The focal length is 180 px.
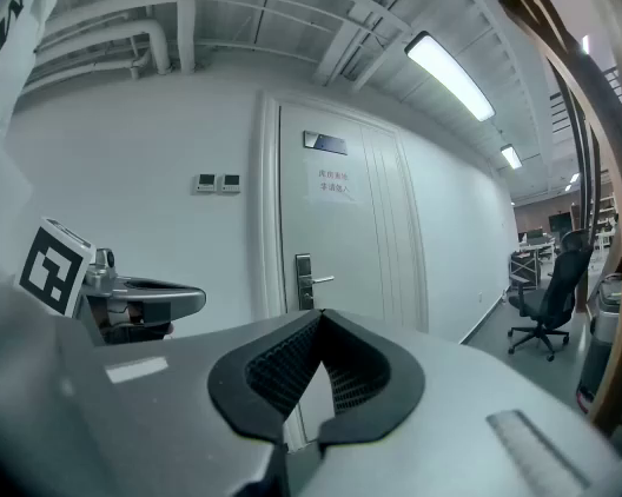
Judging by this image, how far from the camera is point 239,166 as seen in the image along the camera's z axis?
74.4 cm

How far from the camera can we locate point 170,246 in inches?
25.07

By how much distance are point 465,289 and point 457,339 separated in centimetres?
47.7

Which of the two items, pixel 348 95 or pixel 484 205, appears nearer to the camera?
pixel 348 95

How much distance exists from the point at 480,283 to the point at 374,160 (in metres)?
1.775

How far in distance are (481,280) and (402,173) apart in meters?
1.564

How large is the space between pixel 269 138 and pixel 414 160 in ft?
3.664

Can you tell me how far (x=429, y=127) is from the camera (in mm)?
1349

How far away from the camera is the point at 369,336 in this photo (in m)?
0.072

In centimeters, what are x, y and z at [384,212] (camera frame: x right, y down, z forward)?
(44.7, -21.5, 101.0)

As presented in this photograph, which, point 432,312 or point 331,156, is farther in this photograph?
point 432,312

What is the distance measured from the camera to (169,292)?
0.518 feet

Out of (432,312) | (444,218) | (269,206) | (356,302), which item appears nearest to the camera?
(269,206)

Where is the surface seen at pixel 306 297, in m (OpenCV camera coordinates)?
(-0.020, 0.223, 0.804)

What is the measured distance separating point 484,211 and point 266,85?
106.26 inches

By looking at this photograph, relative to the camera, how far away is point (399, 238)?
1.037 m

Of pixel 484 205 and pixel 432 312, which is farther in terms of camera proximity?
pixel 484 205

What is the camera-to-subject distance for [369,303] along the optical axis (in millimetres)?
928

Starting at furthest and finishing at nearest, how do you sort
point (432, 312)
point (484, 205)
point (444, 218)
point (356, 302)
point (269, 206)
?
1. point (484, 205)
2. point (444, 218)
3. point (432, 312)
4. point (356, 302)
5. point (269, 206)

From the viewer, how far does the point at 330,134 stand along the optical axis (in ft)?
3.011

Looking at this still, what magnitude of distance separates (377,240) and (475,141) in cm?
246.6

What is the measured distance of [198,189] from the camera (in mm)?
679

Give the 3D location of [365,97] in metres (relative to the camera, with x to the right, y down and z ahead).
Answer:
(0.416, -1.184, 1.067)
